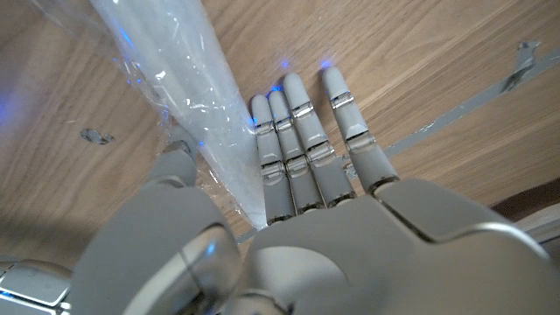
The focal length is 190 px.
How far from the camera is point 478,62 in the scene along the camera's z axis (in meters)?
0.164

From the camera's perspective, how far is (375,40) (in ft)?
0.467

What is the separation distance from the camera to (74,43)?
0.393 ft

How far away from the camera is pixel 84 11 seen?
110mm

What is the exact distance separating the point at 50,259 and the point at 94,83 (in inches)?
12.13

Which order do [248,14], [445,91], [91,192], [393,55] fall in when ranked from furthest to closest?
[91,192]
[445,91]
[393,55]
[248,14]

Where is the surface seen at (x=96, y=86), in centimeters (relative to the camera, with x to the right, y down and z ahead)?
(-12.7, -5.0, 13.8)

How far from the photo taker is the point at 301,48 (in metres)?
0.139

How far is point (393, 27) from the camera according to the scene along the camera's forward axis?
5.42 inches

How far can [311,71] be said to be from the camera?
15.1 centimetres

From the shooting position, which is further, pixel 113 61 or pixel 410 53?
pixel 410 53

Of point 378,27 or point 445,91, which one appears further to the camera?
point 445,91

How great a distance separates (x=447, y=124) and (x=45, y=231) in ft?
1.587

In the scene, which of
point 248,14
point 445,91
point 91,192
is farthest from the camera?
point 91,192

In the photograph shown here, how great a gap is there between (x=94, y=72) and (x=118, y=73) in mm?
15

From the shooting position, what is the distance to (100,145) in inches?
6.76

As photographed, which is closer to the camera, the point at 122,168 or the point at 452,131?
the point at 122,168

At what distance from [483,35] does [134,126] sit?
0.937 feet

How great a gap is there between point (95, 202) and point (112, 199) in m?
0.018

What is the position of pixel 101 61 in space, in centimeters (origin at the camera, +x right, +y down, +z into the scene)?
(-11.5, -6.1, 12.8)

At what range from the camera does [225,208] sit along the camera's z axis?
239 mm

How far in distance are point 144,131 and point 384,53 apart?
20.4 cm

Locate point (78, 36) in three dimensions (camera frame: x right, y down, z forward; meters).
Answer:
(-0.120, -0.070, 0.118)
